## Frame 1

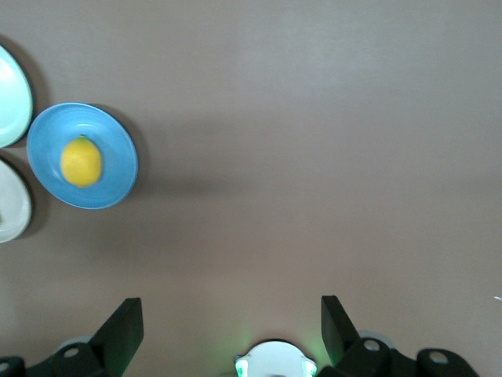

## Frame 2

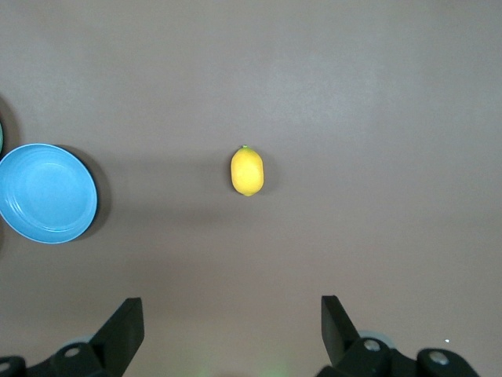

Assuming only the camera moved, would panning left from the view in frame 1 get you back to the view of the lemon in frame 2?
Yes

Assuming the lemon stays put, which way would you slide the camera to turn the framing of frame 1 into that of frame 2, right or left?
Left

